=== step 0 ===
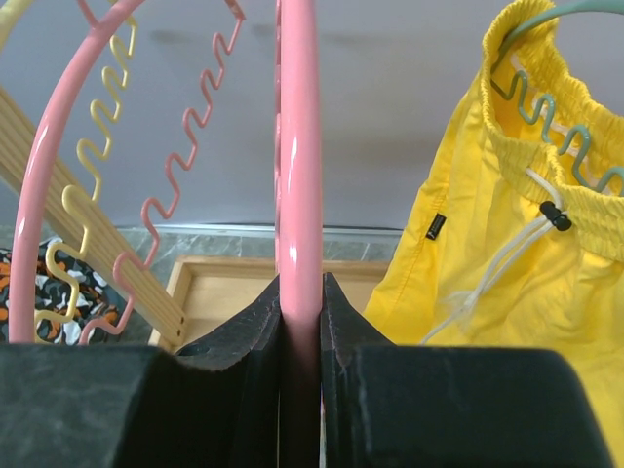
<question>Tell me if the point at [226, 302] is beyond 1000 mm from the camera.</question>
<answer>no</answer>
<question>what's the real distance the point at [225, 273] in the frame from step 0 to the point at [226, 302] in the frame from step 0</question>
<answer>49 mm</answer>
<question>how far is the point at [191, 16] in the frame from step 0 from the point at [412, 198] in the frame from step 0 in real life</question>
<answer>434 mm</answer>
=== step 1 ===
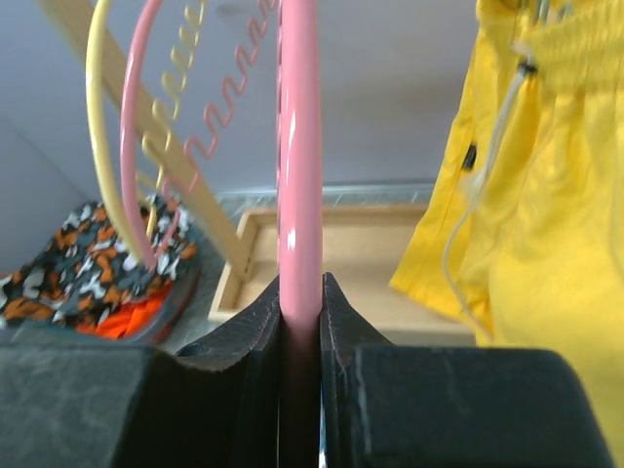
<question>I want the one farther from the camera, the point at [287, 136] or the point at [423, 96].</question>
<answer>the point at [423, 96]</answer>
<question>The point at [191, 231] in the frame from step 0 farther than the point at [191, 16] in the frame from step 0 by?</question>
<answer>330 mm</answer>
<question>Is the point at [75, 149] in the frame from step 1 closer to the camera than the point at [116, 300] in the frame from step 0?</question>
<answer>no</answer>
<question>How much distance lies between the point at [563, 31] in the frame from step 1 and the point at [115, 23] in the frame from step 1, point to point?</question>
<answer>619 mm</answer>
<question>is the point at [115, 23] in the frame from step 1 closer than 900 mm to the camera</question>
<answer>yes</answer>
